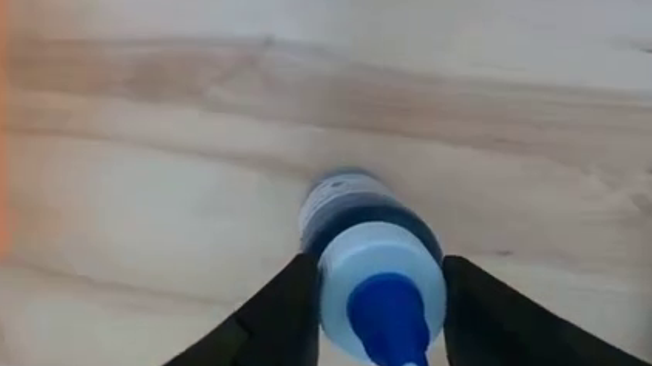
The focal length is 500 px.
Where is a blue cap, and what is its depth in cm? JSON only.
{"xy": [387, 318], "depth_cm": 8.7}
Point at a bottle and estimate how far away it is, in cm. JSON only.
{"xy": [373, 243], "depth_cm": 9.9}
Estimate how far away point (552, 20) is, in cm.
18.6
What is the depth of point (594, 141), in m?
0.192
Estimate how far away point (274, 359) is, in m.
0.064
